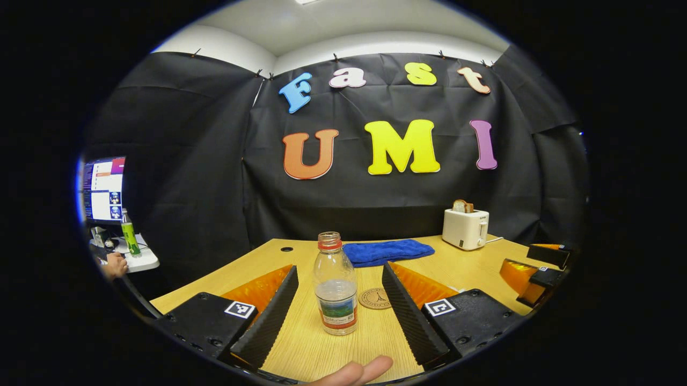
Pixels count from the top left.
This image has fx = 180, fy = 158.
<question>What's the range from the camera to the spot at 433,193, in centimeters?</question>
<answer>approximately 67.4 cm</answer>
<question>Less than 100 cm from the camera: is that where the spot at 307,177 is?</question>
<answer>yes</answer>
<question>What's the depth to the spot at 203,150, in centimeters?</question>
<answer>approximately 58.5 cm</answer>
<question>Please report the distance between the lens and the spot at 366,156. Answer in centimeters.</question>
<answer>approximately 73.5 cm</answer>
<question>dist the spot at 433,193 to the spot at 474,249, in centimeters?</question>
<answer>approximately 32.5 cm</answer>
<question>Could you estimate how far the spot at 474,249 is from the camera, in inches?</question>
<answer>approximately 18.6 in</answer>
